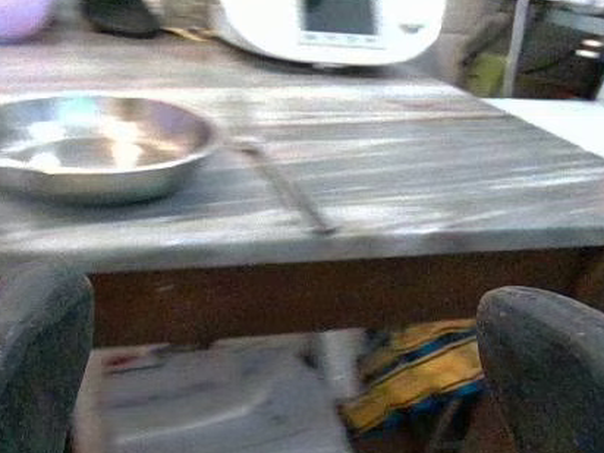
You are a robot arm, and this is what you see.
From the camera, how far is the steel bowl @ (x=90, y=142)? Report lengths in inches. It's 15.0 in away.
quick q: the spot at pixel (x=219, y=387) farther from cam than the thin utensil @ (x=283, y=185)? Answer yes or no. Yes.
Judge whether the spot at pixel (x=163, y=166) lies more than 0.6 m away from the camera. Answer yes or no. No.
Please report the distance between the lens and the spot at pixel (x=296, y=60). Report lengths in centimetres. Approximately 73.2 cm.
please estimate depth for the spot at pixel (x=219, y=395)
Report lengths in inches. 33.1 in or so.
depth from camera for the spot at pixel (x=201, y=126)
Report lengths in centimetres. The camera is 40.1 cm from the spot at pixel (x=201, y=126).
